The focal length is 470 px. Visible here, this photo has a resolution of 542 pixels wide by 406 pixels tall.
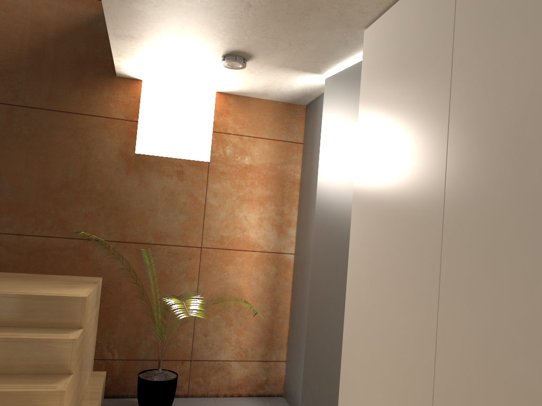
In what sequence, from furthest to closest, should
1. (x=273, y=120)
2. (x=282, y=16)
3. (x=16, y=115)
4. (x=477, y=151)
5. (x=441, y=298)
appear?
(x=273, y=120)
(x=16, y=115)
(x=282, y=16)
(x=441, y=298)
(x=477, y=151)

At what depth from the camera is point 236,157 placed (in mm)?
3975

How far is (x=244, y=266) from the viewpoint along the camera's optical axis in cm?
395

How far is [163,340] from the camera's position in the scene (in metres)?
3.39

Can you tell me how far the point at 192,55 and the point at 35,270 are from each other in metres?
1.99

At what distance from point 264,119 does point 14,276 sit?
7.46 ft

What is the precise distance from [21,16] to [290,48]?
2.19 metres

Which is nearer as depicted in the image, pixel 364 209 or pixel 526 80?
pixel 526 80

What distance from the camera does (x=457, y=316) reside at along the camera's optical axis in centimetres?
159

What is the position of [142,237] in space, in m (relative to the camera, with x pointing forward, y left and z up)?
(3.75, 1.03, -0.27)

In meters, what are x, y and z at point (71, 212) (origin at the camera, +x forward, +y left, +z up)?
(3.62, 1.54, -0.07)

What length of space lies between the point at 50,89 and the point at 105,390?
93.1 inches

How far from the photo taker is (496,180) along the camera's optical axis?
1.47 metres

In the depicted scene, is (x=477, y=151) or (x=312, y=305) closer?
(x=477, y=151)

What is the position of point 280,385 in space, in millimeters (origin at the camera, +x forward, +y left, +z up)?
(3988, -79, -1554)

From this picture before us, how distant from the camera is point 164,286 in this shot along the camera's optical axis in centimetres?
378

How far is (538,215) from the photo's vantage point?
1298mm

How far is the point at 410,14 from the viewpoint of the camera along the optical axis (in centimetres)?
208

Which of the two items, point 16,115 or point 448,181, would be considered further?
point 16,115

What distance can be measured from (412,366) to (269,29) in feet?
6.27

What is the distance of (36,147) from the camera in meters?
3.58

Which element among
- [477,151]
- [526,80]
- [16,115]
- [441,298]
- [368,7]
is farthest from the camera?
[16,115]

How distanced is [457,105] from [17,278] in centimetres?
299
